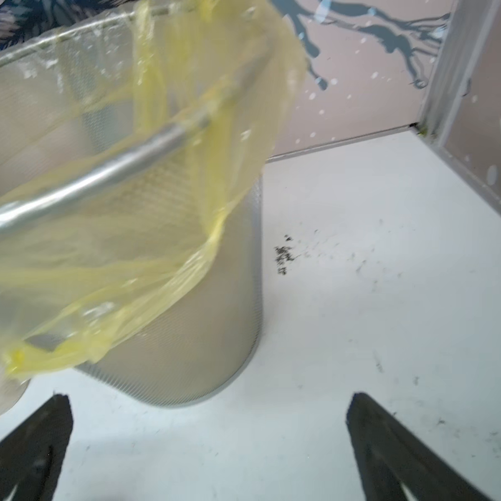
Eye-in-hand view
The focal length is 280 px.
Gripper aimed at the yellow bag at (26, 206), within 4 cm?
no

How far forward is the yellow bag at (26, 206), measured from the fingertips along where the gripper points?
around 0.5 in

